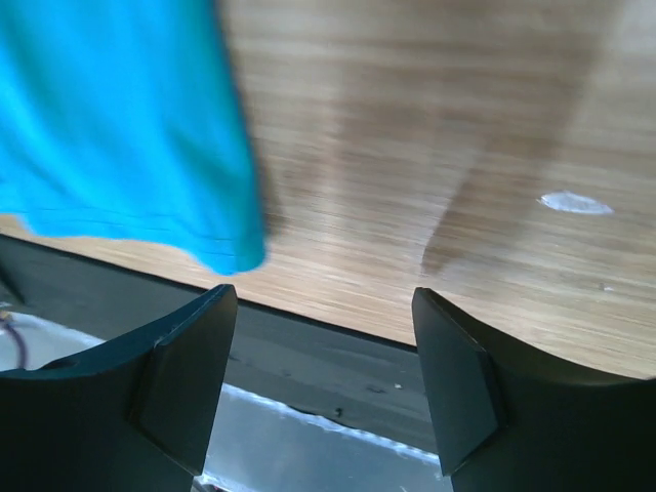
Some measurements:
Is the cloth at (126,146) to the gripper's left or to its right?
Left.
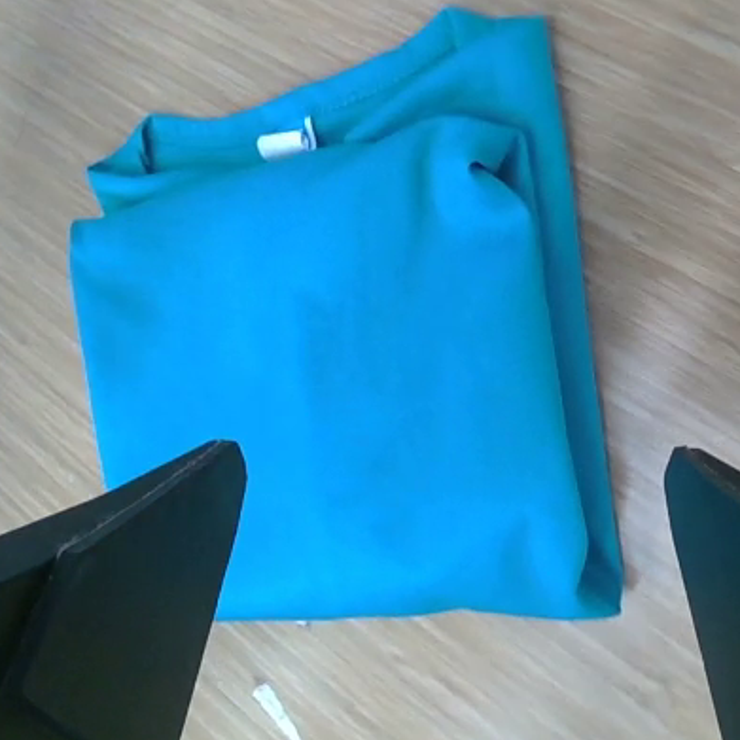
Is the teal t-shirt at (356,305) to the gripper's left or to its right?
Left.
